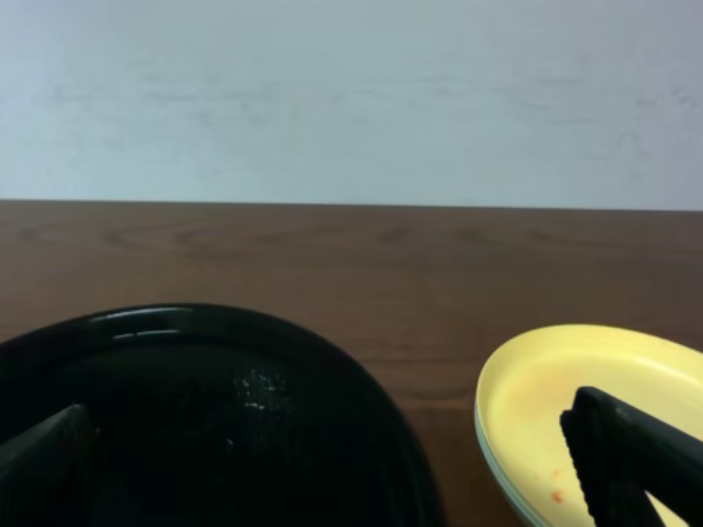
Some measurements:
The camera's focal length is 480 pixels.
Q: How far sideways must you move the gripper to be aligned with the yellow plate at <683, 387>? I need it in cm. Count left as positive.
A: -24.3
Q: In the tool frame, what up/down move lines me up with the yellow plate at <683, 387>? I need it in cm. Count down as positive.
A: 13.7
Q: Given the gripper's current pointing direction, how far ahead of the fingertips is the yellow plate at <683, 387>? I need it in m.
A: 0.183
